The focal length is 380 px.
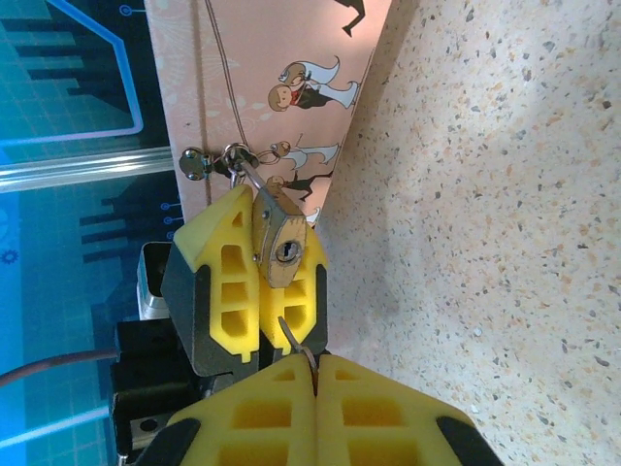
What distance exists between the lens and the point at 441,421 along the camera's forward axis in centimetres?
6.2

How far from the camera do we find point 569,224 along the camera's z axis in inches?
4.60

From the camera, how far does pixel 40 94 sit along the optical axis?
66.3 centimetres

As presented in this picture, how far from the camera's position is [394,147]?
0.647 ft

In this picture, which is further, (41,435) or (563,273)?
(41,435)

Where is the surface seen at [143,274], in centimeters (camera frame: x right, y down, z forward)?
(-9.6, 2.1, 21.4)

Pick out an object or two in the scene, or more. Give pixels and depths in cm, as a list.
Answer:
- slim dark key [292, 338]: 14.7 cm
- padlock [279, 243]: 12.9 cm

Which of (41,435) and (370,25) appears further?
(41,435)

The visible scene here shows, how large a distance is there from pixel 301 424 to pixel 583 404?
0.112 meters

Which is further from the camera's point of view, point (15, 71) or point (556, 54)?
point (15, 71)

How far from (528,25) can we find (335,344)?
28.4 centimetres

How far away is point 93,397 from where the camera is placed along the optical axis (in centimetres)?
64.4

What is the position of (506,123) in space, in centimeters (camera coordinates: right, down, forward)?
(6.8, -3.9, 13.1)

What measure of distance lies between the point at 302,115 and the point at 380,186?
0.212ft

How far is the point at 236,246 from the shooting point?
0.143 m

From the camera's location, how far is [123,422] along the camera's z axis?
139mm

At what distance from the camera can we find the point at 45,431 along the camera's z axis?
0.610m

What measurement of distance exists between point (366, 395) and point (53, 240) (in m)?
0.856
